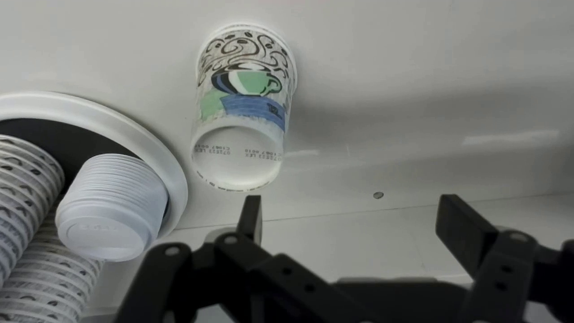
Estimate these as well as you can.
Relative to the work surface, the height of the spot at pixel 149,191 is 6 centimetres.
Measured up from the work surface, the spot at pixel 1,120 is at 4 centimetres.
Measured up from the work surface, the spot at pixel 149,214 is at 8 centimetres.
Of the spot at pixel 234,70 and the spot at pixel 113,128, the spot at pixel 234,70 is higher.
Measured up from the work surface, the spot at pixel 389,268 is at 8 centimetres.
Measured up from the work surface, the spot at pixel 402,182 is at 0 centimetres.
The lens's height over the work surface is 28 centimetres.
